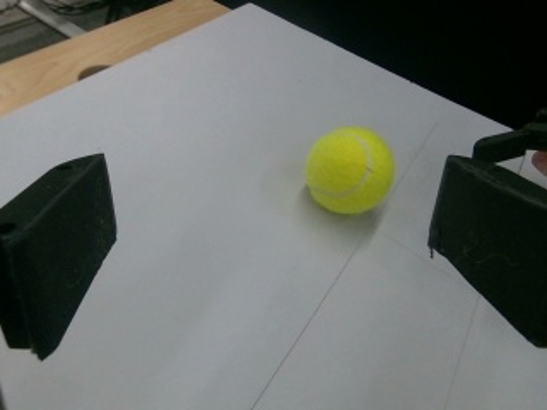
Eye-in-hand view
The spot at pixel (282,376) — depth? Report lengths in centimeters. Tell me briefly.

Its depth is about 21.6 cm.

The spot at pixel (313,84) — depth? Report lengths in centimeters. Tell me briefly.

Its depth is about 42.6 cm.

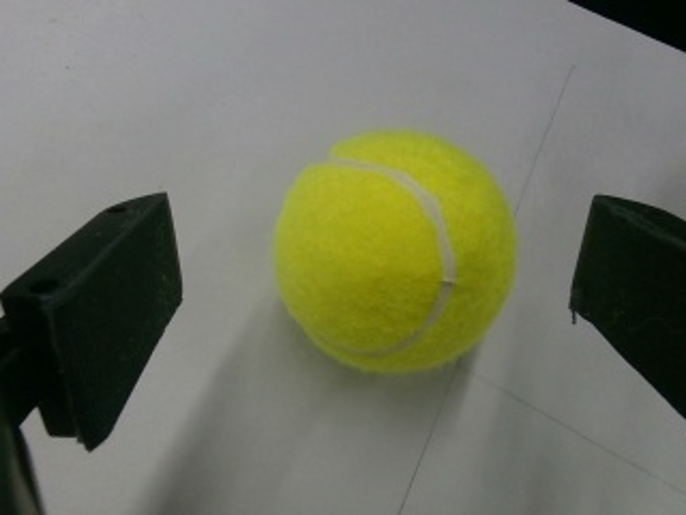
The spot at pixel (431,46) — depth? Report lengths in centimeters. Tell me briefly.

Its depth is about 23.9 cm.

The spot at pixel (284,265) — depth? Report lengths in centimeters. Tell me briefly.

Its depth is about 11.8 cm.

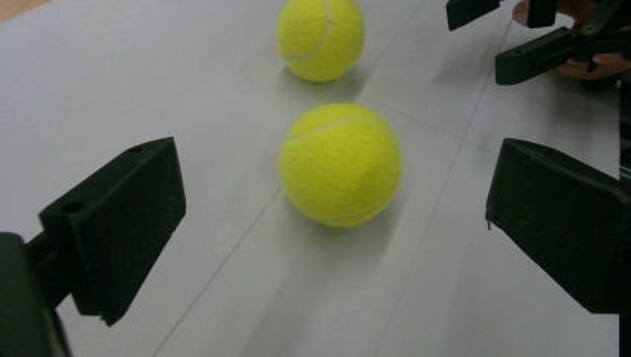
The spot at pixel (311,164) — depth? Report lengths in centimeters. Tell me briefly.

Its depth is about 15.2 cm.

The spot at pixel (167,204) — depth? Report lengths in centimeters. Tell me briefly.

Its depth is about 8.4 cm.

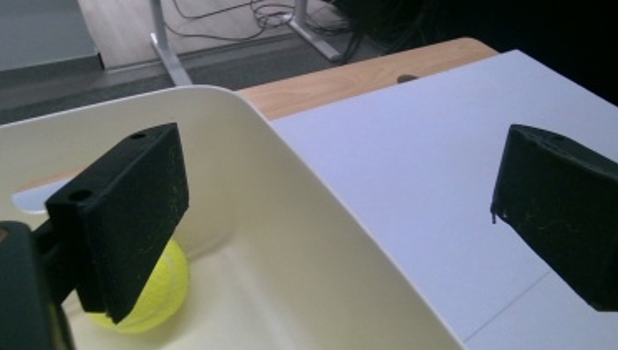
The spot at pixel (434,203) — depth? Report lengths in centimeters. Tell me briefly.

Its depth is about 36.7 cm.

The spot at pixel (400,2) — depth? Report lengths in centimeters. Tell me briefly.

Its depth is about 173.3 cm.

